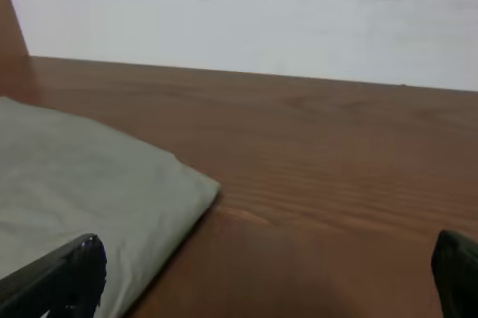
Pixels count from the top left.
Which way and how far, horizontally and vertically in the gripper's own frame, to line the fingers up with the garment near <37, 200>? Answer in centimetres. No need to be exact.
Move the gripper 17 cm to the left and 9 cm down.
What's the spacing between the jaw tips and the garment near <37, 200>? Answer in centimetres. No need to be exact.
23 cm in a straight line.
